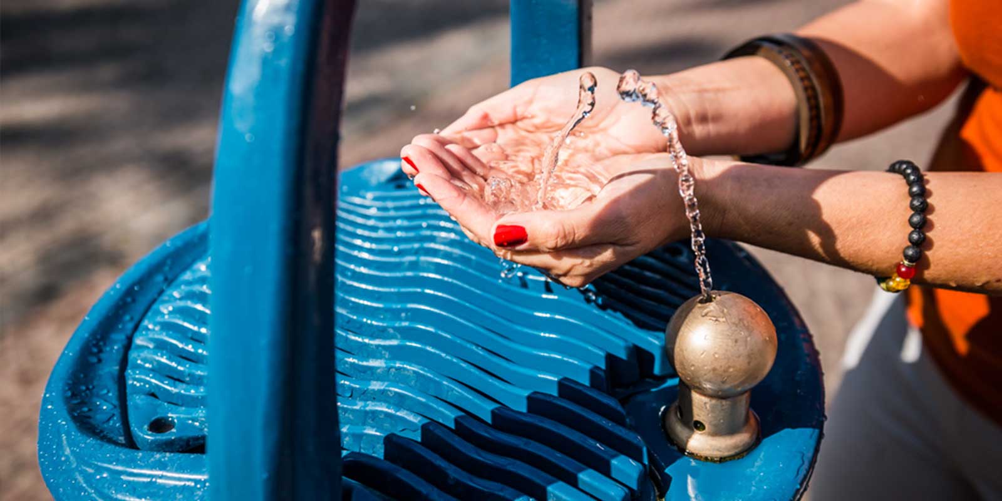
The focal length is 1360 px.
what depth is the brown leather bracelet at <806, 91> at
74.5 centimeters
Is it the spot at <982, 386> or the black beaded bracelet at <914, 223> that's farther from the camera?
the spot at <982, 386>
Find the depth of the spot at <567, 2>.
73.1 centimeters
Say whether the spot at <940, 57> sits closer to the lens than the spot at <951, 230> does. True or false?
false
